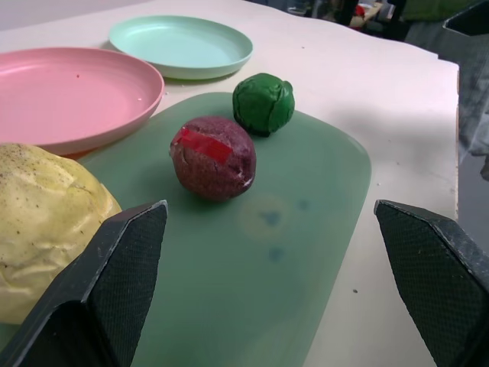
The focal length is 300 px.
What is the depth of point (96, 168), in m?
0.228
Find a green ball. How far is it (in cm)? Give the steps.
Pixel: (263, 103)
Edge pixels: (263, 73), (263, 135)
Span in pixels = 135 - 73 = 62 px
Physical span ≈ 5.4 cm
Distance from the camera = focal length * physical span / span in pixels = 300 * 5.4 / 62 = 26.1 cm
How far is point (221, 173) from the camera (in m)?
0.186
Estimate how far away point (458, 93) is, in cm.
45.3
